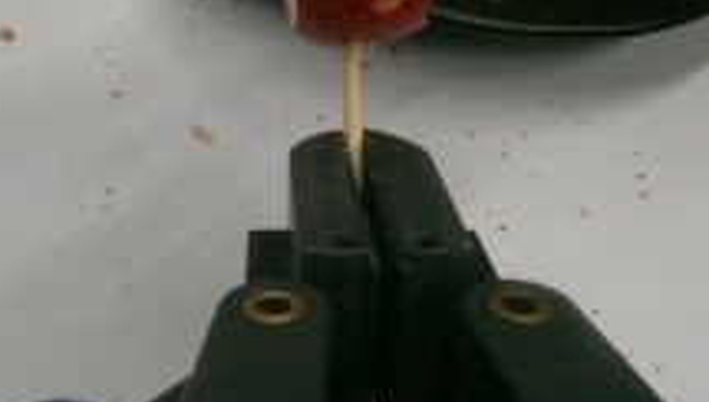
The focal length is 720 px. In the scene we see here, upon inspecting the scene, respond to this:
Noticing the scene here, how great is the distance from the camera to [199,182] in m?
0.151

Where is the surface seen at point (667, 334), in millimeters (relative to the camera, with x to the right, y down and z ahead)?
(64, 27, 158)

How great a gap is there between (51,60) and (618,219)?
0.448 feet

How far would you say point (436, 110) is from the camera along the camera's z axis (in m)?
0.178

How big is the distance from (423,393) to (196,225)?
0.253 ft

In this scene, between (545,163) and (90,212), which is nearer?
(90,212)

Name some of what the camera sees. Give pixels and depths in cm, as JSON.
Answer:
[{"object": "thin wooden skewer", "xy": [354, 97], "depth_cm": 10.7}]

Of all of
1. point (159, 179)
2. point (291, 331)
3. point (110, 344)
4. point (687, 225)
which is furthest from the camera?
point (687, 225)

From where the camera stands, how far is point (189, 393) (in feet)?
0.198

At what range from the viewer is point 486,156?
6.83 inches

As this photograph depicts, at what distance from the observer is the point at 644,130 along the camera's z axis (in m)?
0.190

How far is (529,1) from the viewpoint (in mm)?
179

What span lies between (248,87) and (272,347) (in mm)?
111

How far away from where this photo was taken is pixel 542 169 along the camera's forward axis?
0.575ft

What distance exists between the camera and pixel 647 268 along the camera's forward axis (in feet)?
0.545

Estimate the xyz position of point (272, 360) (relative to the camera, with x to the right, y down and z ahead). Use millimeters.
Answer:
(-8, 14, 65)

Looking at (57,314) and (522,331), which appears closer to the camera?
(522,331)

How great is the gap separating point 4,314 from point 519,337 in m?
0.098
